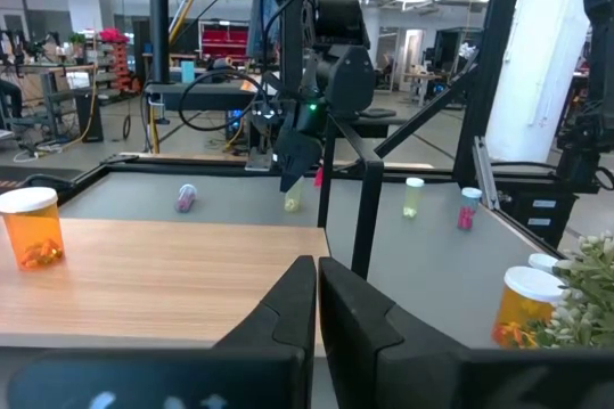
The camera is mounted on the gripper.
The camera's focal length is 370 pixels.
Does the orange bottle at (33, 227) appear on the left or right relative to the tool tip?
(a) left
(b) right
a
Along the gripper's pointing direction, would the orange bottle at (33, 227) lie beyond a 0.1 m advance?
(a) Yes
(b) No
a
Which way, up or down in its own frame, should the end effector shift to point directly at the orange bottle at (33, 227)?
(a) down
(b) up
a
